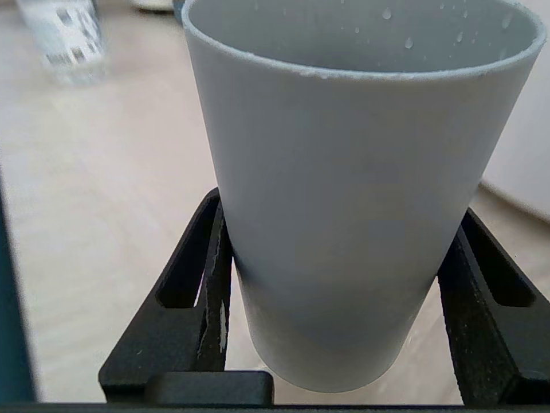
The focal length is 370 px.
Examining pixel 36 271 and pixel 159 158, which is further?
pixel 159 158

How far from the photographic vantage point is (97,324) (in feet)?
0.665

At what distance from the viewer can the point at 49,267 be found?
23.9cm

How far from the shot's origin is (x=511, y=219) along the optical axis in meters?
0.247

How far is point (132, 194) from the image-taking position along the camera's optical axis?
11.56 inches

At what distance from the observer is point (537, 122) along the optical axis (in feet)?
0.707

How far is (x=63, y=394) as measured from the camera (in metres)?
0.177

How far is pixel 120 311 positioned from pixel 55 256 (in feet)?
0.235

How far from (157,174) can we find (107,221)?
0.060 metres

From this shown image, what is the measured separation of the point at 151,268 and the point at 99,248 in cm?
4.4

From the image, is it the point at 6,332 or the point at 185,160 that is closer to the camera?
the point at 185,160

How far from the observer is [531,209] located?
23.5 cm

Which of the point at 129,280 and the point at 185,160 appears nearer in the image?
the point at 129,280

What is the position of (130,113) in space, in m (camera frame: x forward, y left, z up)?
(0.410, 0.154, 0.099)

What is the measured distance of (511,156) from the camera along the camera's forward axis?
236 millimetres

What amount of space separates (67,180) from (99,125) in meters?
0.099

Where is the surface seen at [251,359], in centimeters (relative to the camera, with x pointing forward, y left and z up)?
(17.5, 1.1, -7.2)

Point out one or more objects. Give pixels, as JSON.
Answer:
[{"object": "cup", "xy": [352, 201]}]
